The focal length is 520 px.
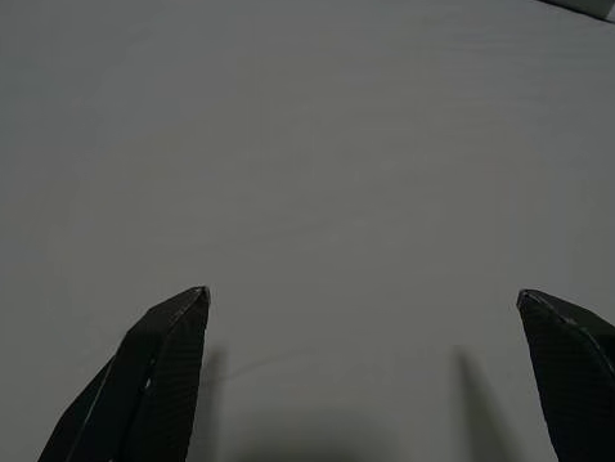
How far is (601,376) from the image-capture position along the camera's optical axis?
0.076 meters

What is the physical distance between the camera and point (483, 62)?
281mm

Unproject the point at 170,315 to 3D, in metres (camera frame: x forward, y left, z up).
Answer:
(0.092, 0.024, -0.015)

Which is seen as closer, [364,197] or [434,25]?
[364,197]

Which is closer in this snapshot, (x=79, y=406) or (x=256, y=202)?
(x=79, y=406)

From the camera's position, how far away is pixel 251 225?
0.200 meters

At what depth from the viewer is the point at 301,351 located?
16.6 cm

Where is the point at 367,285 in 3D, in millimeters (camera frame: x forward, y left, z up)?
(183, -21, -19)

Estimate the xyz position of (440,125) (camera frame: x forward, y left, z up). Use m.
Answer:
(0.244, -0.062, 0.049)

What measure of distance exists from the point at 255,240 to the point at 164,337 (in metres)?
0.113

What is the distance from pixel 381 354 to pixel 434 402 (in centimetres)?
2.1

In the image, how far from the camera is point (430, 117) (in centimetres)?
24.7

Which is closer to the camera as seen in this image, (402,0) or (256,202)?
(256,202)

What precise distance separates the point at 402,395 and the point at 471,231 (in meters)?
0.074

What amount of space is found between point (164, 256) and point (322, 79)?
5.14 inches

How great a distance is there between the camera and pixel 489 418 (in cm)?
15.4

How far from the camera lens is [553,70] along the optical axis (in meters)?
0.276

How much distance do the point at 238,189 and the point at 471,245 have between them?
9.4 cm

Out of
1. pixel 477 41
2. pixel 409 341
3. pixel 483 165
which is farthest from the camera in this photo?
pixel 477 41

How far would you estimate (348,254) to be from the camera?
0.192 meters

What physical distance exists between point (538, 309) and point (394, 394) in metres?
0.070

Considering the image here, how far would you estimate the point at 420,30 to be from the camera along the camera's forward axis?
0.987 ft

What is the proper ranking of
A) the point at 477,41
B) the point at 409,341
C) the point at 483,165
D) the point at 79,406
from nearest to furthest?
the point at 79,406 < the point at 409,341 < the point at 483,165 < the point at 477,41
